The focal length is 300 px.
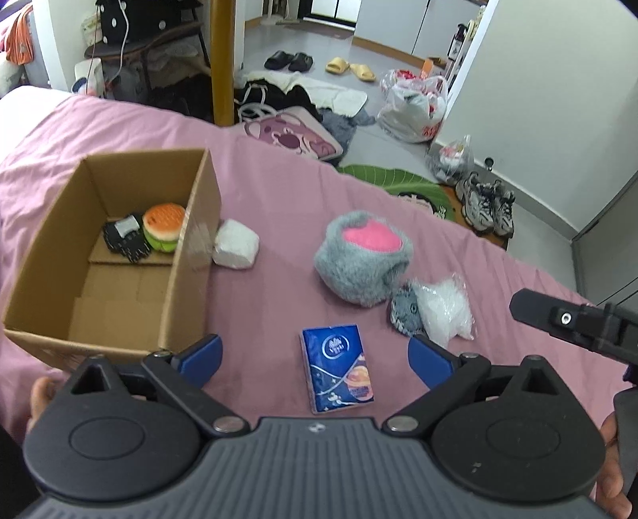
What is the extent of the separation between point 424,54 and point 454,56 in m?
0.93

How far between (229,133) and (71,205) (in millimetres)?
235

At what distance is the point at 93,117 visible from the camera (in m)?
0.38

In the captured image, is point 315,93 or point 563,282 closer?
point 563,282

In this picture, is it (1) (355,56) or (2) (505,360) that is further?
(1) (355,56)

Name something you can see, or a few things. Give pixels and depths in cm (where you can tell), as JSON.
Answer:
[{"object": "pink bed cover", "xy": [287, 191], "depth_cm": 33.6}, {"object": "open cardboard box", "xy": [191, 255], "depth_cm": 20.5}, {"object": "blue tissue pack", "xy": [337, 367], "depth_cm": 22.6}, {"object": "clear plastic bag", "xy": [443, 309]}, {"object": "burger toy", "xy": [162, 226], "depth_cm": 25.7}, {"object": "white soft block", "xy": [235, 249], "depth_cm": 26.8}]

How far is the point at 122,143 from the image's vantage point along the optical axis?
0.35m

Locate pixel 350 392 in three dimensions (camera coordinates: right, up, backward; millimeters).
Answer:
(27, -100, -219)

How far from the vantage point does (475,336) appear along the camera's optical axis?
274mm

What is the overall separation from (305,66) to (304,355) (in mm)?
1692

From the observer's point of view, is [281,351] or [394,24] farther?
[394,24]

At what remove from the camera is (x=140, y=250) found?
0.26 meters

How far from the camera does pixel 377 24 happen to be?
5.333ft

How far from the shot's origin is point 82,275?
23.9cm

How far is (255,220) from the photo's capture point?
317 millimetres

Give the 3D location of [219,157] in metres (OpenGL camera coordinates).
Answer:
(-0.123, 0.138, -0.347)

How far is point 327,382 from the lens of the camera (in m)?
0.22

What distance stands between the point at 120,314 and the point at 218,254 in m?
0.12
